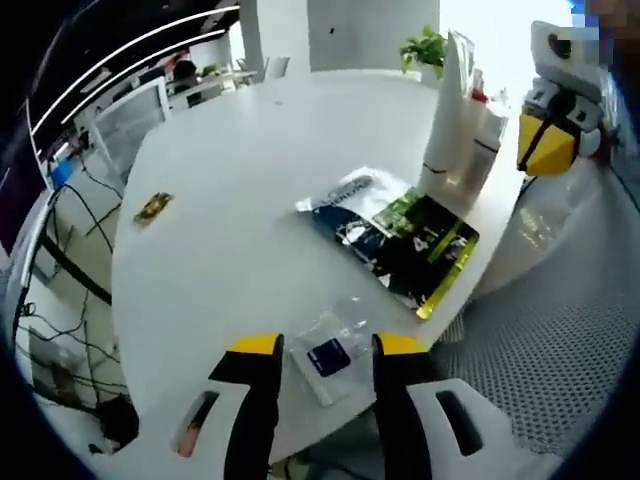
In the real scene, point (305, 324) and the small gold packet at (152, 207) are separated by 28.5 centimetres, point to point.
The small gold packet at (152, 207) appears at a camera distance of 23.9 centimetres.
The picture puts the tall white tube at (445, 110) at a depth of 14.2 centimetres.
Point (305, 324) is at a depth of 14.2 centimetres.
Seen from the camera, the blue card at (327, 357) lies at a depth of 12.7 centimetres.
